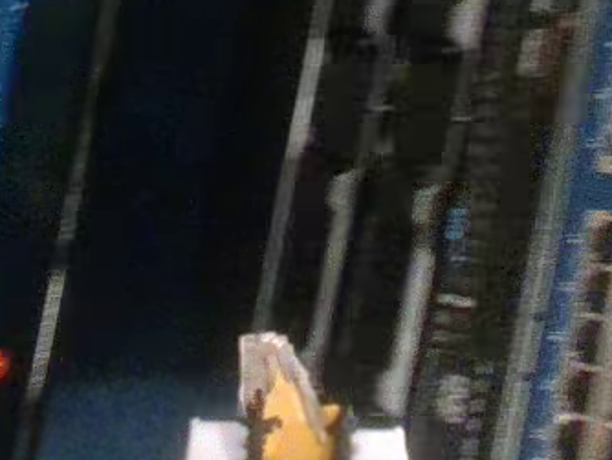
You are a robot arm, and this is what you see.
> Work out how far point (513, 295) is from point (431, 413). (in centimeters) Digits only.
4.2
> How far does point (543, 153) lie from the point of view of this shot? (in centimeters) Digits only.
31.5
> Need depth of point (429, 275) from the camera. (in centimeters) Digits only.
32.5
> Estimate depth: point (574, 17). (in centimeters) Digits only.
31.3
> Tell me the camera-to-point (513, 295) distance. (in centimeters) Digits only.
31.4
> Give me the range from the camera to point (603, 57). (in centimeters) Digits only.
31.2
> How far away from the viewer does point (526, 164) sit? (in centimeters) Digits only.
31.6
